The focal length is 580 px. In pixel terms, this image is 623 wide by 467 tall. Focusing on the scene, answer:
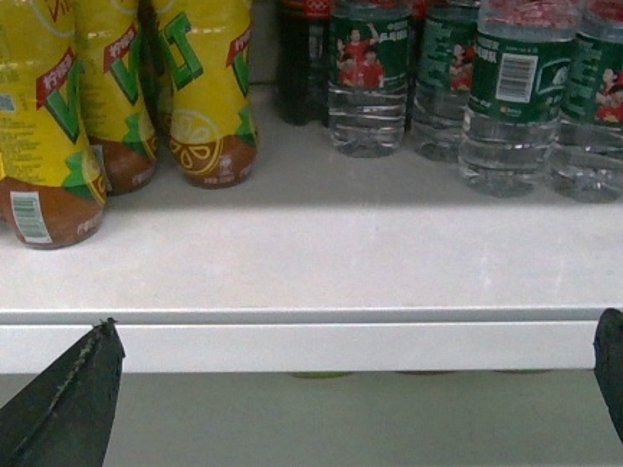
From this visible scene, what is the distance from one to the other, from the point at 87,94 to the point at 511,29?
0.279 meters

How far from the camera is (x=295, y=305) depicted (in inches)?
12.81

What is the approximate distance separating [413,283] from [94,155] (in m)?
0.216

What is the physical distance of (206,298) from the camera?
1.080 ft

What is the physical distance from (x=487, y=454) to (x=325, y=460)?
0.149 metres

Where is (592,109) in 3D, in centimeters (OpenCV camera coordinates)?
(18.8, -8.3, 38.8)

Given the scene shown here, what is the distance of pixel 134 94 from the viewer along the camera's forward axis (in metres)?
0.400

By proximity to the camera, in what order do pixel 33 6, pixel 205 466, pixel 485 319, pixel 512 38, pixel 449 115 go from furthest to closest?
1. pixel 205 466
2. pixel 449 115
3. pixel 512 38
4. pixel 485 319
5. pixel 33 6

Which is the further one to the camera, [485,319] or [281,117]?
[281,117]

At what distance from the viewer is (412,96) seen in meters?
0.484

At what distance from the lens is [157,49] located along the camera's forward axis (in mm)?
401

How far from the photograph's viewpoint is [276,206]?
41.6 centimetres

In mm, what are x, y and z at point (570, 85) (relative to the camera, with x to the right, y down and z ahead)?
(177, -102, 395)

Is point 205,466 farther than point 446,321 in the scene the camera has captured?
Yes

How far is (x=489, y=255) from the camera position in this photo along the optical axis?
1.205ft

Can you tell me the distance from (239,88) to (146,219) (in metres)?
0.113

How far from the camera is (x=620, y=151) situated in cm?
39.7

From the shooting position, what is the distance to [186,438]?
549mm

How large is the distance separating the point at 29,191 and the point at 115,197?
0.294 ft

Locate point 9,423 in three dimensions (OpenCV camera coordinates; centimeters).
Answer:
(-3.9, 2.4, 7.4)

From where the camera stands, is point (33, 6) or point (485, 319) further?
point (485, 319)

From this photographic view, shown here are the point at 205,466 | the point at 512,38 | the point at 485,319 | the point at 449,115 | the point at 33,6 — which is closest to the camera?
the point at 33,6

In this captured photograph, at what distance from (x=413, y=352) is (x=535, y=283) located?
86 mm
